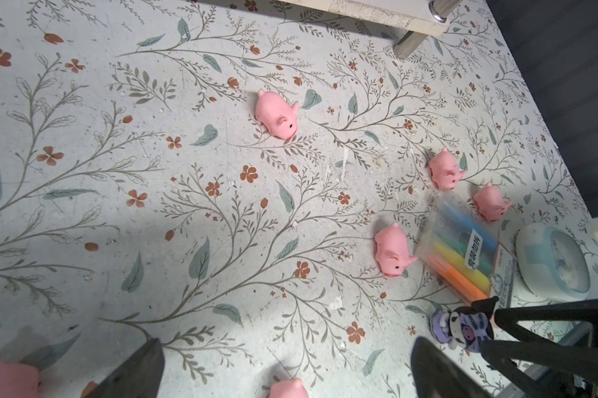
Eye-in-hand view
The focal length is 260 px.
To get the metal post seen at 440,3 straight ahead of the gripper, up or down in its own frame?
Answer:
up
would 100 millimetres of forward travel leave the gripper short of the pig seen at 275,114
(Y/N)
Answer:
Y
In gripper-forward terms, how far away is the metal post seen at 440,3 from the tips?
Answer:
33.0 centimetres
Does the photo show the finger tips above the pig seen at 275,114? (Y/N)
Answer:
N
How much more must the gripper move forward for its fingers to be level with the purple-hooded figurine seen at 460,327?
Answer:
10.0 centimetres
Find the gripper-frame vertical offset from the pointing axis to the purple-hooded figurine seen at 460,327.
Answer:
down: 11.0 centimetres
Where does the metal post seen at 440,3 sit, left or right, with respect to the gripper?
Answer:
right
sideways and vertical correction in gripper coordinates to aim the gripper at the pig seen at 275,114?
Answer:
left: 0.8 centimetres, then up: 5.3 centimetres
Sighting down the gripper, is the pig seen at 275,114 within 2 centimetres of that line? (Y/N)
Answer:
N
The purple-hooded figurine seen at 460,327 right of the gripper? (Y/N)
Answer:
Y
